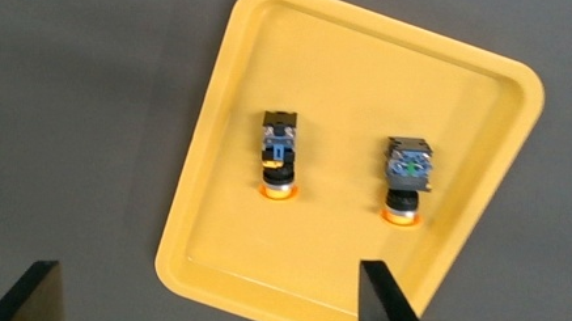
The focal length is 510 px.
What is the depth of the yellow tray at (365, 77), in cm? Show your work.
Real size ~ 26.7 cm
Edge pixels: (197, 126), (476, 222)
Size in pixels = sqrt((476 - 197)**2 + (222 - 126)**2) = 295 px
Depth = focal length * real size / size in pixels = 510 * 26.7 / 295 = 46.2 cm
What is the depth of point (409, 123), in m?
0.461
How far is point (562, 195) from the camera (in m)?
0.470
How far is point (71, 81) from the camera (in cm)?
48.6
